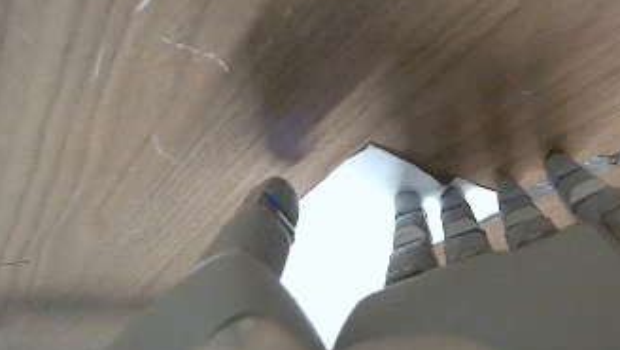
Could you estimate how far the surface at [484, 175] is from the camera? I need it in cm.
about 16.5 cm
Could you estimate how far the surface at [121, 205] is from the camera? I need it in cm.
about 19.3 cm
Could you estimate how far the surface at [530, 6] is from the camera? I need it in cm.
about 9.7 cm
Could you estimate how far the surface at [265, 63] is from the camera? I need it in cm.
about 12.1 cm
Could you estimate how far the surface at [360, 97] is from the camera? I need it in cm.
about 13.1 cm
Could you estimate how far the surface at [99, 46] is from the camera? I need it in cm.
about 11.9 cm
